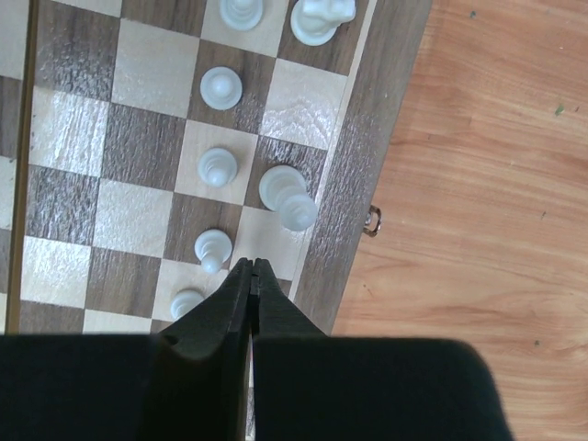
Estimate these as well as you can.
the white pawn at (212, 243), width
0.6 inches.
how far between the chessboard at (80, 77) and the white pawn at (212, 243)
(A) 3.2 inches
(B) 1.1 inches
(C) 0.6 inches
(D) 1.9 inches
A
